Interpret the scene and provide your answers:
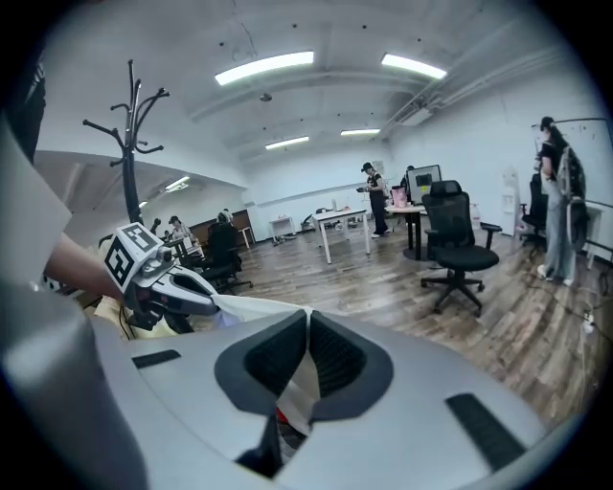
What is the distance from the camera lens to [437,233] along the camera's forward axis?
0.837 meters

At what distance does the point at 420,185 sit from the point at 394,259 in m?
1.081

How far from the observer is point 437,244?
3.464ft

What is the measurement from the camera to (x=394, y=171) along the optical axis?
4.746 m

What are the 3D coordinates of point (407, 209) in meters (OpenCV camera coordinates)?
(1.213, -0.415, 1.545)

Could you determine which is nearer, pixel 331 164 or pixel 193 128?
pixel 193 128

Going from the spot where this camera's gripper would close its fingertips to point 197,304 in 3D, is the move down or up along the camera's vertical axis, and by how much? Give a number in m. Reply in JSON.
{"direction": "down", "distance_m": 0.034}

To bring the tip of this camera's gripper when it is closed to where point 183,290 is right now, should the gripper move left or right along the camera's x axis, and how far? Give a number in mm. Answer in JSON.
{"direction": "left", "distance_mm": 172}

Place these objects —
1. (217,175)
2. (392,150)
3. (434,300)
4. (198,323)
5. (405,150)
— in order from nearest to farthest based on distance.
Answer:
(434,300)
(198,323)
(217,175)
(405,150)
(392,150)

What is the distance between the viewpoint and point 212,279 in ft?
5.356

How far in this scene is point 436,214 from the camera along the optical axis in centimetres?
113.0

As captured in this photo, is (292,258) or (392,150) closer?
(292,258)

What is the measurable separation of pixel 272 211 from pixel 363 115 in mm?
4377

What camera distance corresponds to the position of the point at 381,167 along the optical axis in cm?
479.7

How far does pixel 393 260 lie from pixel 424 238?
110.6cm

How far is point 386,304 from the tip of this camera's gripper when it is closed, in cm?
138.5

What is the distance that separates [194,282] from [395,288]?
5.369 ft

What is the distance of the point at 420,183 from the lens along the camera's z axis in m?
1.443

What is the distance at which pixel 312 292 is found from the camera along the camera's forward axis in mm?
1656

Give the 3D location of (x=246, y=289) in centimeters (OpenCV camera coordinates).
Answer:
(-93.6, 70.8, 204.2)

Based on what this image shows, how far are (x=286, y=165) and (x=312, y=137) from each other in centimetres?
130.2

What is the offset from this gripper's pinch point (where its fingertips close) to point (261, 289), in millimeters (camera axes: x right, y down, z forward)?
(-660, 617, 1865)

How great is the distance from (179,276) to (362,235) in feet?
11.877

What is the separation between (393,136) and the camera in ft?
13.430

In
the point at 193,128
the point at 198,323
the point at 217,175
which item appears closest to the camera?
the point at 198,323

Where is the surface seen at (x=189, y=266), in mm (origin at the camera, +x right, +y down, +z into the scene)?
(-1893, 375, 1902)

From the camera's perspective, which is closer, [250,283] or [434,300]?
[434,300]
